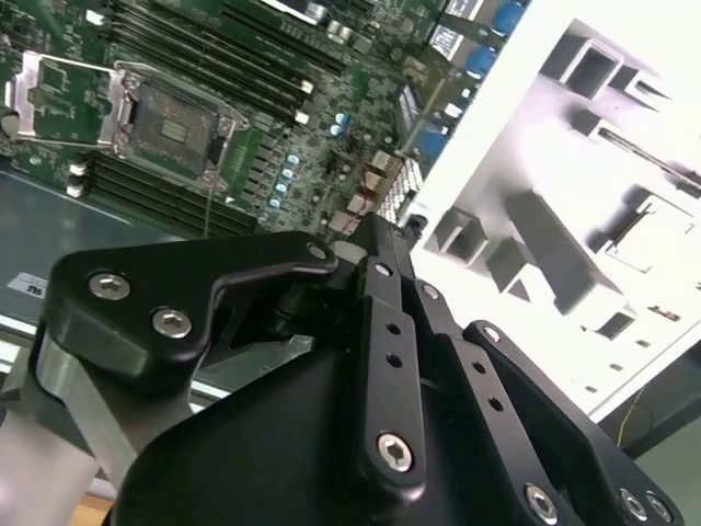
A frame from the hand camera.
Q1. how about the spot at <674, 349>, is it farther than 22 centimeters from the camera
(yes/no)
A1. yes

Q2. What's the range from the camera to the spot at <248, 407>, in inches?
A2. The spot at <248, 407> sits about 2.7 inches away.

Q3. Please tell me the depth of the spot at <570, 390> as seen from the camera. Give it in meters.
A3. Around 0.497 meters.

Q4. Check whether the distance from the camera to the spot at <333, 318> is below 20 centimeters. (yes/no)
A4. yes

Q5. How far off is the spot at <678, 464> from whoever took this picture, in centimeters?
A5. 170.1 centimeters from the camera.

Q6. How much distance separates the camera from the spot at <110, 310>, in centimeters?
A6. Looks like 6.7 centimeters.

